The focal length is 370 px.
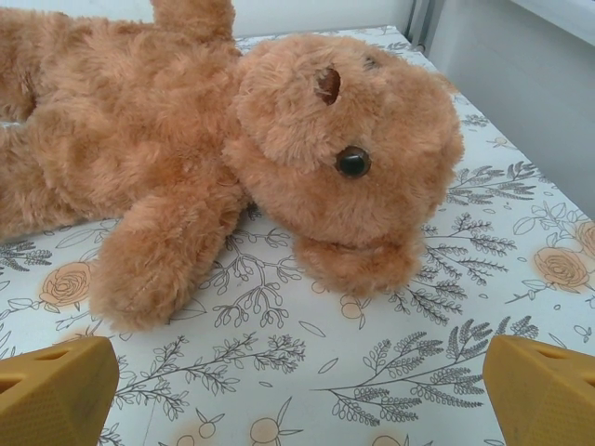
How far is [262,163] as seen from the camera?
165 millimetres

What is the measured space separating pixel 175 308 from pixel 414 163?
125mm

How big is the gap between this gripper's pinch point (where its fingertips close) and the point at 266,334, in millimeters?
79

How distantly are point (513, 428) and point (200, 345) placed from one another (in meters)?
0.12

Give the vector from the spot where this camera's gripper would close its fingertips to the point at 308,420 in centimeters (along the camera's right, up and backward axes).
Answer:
(0.3, -4.5, -5.2)

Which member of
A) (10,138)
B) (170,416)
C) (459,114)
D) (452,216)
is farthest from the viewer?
(459,114)

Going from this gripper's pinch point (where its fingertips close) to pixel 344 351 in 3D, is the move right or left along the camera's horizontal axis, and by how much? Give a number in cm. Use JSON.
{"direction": "right", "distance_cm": 2.0}

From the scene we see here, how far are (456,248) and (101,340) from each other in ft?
0.59

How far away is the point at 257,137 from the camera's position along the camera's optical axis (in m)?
0.16

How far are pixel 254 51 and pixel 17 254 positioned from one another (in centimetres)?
16.5

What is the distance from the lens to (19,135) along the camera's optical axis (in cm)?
17.1

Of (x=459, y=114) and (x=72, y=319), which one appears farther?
(x=459, y=114)

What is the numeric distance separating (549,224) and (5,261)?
310 mm

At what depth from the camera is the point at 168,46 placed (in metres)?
0.18

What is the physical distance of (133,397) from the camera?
0.15 m

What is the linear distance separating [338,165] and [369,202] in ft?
0.08

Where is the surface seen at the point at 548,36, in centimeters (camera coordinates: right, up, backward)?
(21.0, 15.6, -30.5)

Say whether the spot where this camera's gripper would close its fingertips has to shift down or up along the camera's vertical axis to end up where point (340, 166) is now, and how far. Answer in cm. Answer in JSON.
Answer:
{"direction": "up", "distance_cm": 5.7}

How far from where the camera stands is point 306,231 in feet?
0.59

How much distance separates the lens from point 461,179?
24.7cm

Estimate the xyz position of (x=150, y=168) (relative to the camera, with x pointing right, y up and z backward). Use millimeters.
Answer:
(-69, 25, -170)

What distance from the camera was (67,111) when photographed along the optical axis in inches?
6.78

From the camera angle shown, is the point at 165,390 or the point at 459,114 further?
the point at 459,114

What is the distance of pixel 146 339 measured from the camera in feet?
0.54

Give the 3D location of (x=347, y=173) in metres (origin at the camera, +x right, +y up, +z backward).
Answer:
(0.021, 0.021, -0.156)

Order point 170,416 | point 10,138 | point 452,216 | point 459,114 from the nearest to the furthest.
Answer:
point 170,416, point 10,138, point 452,216, point 459,114

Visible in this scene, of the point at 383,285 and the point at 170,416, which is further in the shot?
the point at 383,285
